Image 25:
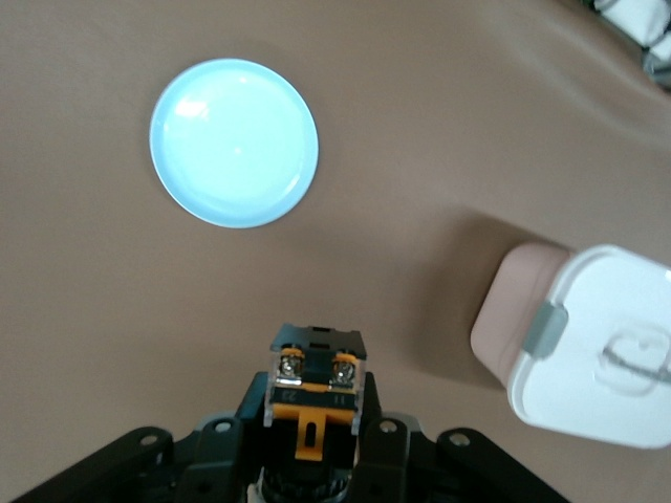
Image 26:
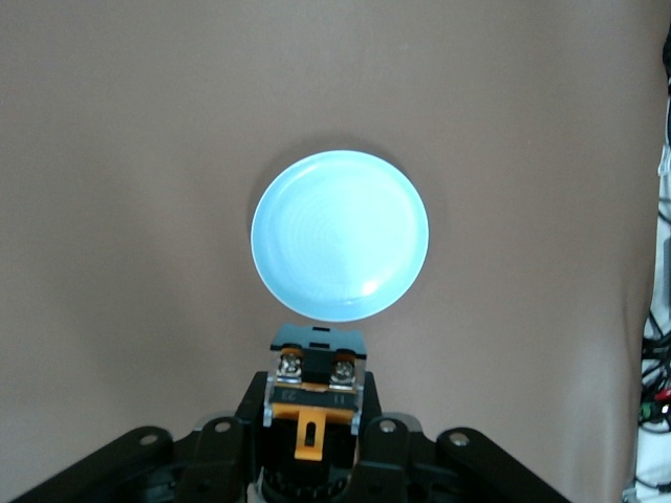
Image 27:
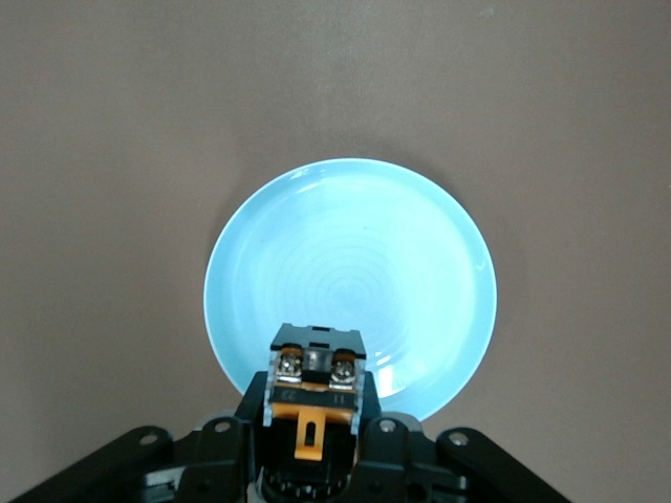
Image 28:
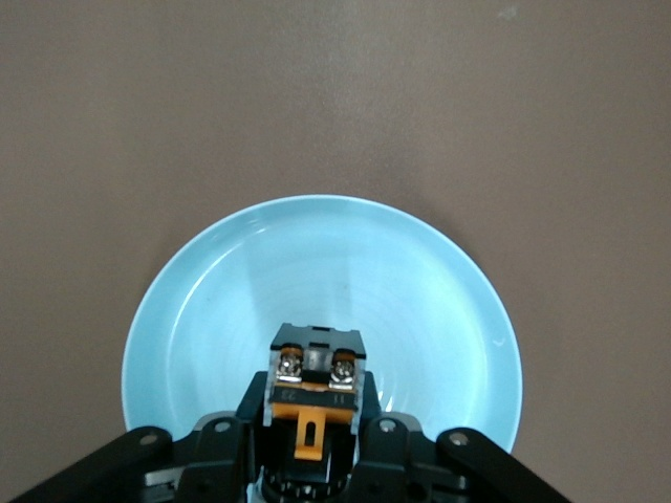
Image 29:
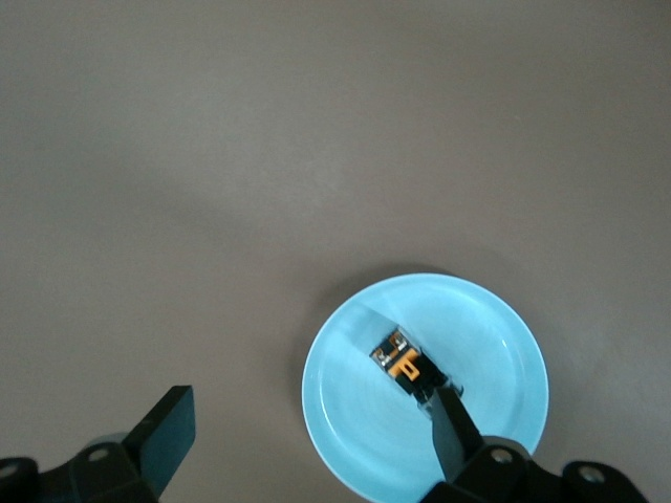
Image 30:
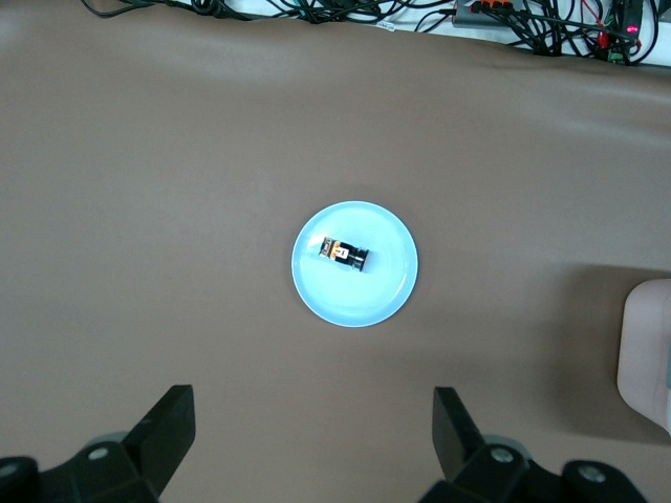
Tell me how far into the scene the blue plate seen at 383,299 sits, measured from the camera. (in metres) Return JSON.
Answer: {"value_m": 0.608}
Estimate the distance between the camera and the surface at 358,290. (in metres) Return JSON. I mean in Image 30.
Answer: {"value_m": 0.612}
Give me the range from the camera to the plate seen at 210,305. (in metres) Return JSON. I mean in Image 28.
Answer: {"value_m": 0.197}
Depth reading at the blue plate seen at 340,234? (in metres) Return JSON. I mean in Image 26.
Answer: {"value_m": 0.434}
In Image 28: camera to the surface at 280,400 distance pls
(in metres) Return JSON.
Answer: {"value_m": 0.112}
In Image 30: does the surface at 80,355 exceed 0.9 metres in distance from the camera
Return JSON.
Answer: {"value": false}
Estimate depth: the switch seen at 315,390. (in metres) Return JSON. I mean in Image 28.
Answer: {"value_m": 0.113}
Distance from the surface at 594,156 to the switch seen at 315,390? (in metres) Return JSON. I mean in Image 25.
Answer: {"value_m": 0.657}
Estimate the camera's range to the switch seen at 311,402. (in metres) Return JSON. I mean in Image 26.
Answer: {"value_m": 0.113}
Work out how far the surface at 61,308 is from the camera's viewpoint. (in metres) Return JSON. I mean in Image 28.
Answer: {"value_m": 0.203}
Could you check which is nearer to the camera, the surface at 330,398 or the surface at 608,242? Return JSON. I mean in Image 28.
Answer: {"value": "surface at 330,398"}
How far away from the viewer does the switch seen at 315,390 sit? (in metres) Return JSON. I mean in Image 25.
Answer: {"value_m": 0.116}
